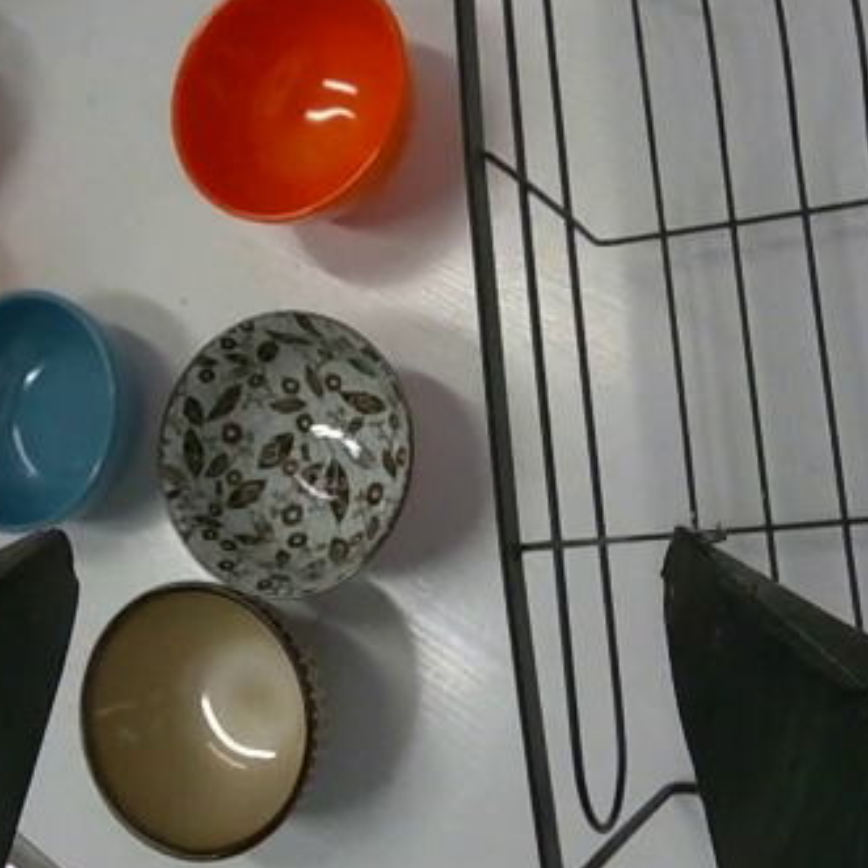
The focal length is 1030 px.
Input: If the image is split into two equal columns numbered 0 and 1 from the right, which holds the blue bowl seen at (27, 410), column 0 or column 1?
Output: column 1
Input: For someone being photographed and looking back at this camera, is the brown bowl seen at (203, 696) on their right or left?
Output: right
